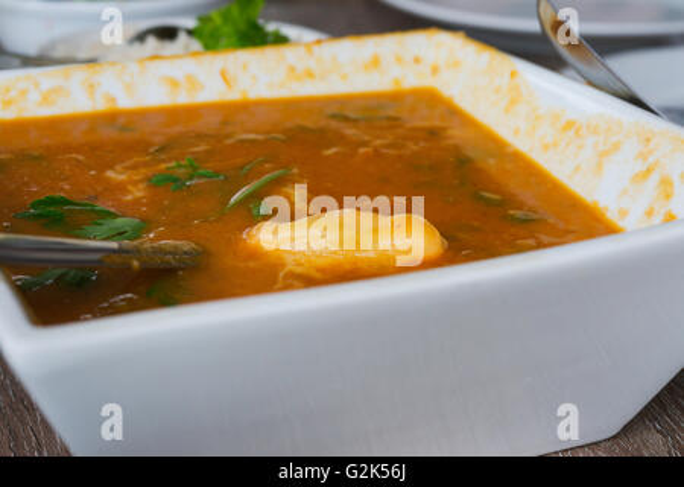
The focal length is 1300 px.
Input: What is the depth value of the green parsley leaf located at (90, 230)?
Output: 14.8 inches
Input: What is the depth value of the yellow potato slice?
Output: 13.9 inches
Input: What is the depth value of the blurred dish in background located at (152, 44)?
Output: 25.5 inches
